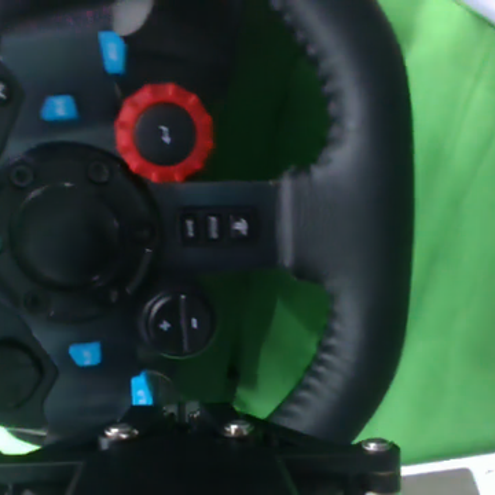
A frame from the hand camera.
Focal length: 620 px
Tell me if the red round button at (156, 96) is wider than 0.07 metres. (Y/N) N
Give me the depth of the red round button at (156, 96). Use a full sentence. The estimated depth of the red round button at (156, 96) from the camera is 21.8 centimetres.
